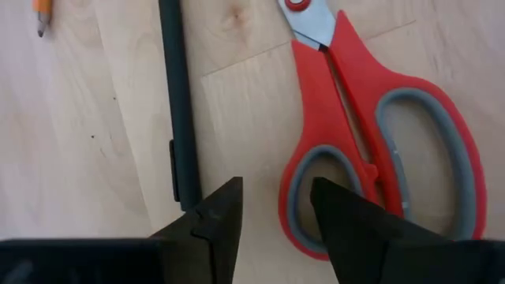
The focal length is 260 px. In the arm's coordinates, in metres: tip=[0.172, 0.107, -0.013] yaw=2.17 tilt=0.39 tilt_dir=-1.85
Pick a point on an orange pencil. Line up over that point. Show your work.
Orange pencil: at (44, 16)
Going straight down, the gripper lands at: (278, 186)
Offset right in the image ≈ -0.127 m
Offset up in the image ≈ 0.083 m
Image right, in the arm's axes = (cos(yaw), sin(yaw)) = (cos(2.17), sin(2.17)) = (-0.564, 0.826)
Image up, in the arm's axes = (-sin(yaw), cos(yaw)) = (-0.826, -0.564)
Move = offset right · image right + offset up · image up = -0.127 · (-0.564, 0.826) + 0.083 · (-0.826, -0.564) = (0.003, -0.152) m
Target = tip + move = (0.172, 0.107) + (0.003, -0.152) = (0.175, -0.045) m
Length of the move = √(0.003² + (-0.152)²) = 0.152 m
Already lined up (within 0.02 m)? 0.152 ≥ 0.02, so no
